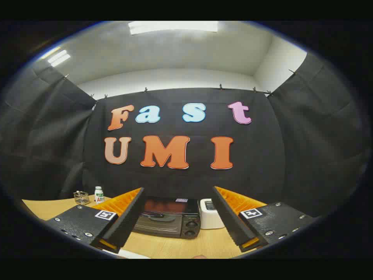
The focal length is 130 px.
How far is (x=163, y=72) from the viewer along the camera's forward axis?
196.2cm

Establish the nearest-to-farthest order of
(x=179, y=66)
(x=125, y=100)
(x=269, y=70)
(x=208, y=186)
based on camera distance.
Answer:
1. (x=208, y=186)
2. (x=125, y=100)
3. (x=269, y=70)
4. (x=179, y=66)

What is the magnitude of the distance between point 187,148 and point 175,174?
0.780ft

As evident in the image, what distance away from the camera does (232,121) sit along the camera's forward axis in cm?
95.7

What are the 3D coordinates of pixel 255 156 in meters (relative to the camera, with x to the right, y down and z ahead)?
(0.528, 0.134, 0.856)

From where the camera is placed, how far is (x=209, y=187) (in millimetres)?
836

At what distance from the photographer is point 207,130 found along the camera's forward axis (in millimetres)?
950

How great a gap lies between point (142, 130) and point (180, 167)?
0.46 meters

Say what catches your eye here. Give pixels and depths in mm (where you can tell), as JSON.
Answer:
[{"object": "white appliance", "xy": [209, 213], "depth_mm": 419}, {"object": "small clear glass dish", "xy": [82, 197]}, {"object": "white bottle", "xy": [99, 195], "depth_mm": 549}, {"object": "dark toaster oven", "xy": [168, 218], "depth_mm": 348}, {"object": "wooden table", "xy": [175, 245]}]

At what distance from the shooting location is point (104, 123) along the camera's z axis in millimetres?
1062

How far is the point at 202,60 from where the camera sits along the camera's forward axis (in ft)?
6.00

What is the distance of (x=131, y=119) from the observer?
3.400ft

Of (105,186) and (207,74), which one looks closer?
(105,186)

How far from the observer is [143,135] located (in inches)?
38.65

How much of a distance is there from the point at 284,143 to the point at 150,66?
244.5 cm

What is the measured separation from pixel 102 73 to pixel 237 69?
271.0 cm

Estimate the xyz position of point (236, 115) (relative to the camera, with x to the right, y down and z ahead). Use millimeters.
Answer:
(415, -238, 972)

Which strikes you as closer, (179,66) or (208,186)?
(208,186)
